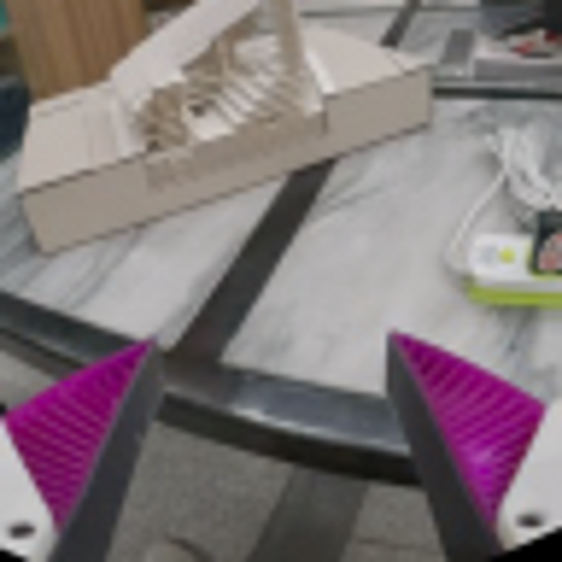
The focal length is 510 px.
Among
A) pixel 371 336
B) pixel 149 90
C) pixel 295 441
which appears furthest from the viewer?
pixel 149 90

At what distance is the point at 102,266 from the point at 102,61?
176.6 cm

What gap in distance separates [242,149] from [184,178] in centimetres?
7.7

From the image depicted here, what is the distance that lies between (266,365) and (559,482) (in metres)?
0.336

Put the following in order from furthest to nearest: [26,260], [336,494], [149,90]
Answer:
[336,494]
[26,260]
[149,90]

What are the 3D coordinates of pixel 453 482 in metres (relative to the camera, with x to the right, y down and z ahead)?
(0.035, 0.044, 0.097)

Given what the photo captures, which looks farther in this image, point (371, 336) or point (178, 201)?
point (178, 201)

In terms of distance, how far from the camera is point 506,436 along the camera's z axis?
10.3cm

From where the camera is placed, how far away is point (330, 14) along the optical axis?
4.164 feet

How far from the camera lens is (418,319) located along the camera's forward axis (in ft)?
1.380

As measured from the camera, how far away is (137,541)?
0.746 metres

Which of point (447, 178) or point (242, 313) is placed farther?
point (447, 178)

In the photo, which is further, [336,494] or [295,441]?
[336,494]

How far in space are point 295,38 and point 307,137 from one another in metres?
0.127

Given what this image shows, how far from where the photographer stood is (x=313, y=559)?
70.0 cm

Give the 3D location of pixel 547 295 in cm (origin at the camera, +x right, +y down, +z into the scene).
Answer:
(22.0, 2.4, 38.8)

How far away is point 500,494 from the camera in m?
0.085

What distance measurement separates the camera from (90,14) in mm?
1805

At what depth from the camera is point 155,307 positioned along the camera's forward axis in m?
0.477

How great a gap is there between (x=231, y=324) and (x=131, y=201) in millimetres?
216

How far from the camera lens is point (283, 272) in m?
0.492

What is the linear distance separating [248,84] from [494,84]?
1.411 ft

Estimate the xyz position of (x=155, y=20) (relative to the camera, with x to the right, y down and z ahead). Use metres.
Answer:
(-0.639, -1.284, 2.277)
